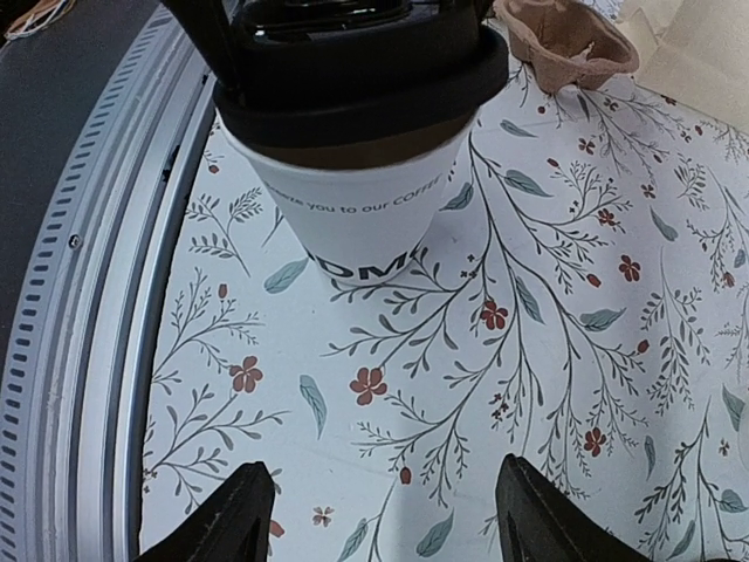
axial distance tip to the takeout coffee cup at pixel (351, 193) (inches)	2
